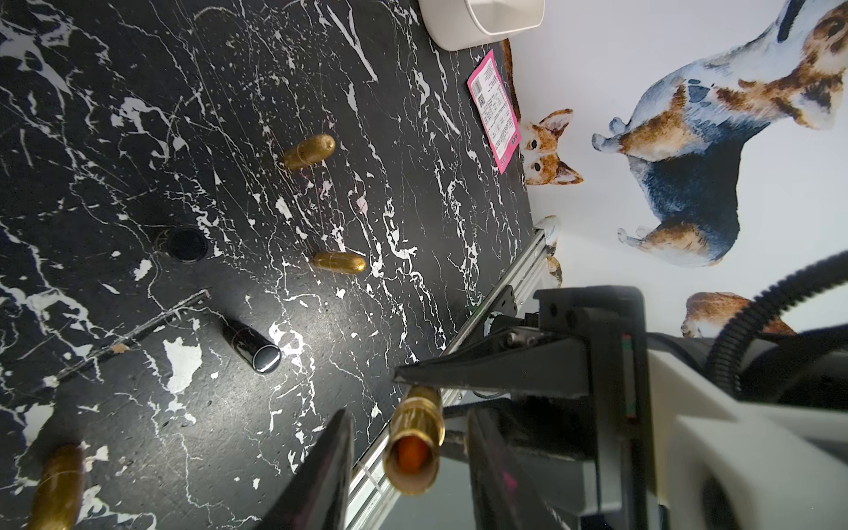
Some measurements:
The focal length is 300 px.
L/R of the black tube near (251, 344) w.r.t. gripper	Left
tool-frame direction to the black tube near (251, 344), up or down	Down
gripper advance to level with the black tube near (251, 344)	4 inches
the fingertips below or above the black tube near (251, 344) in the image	Below
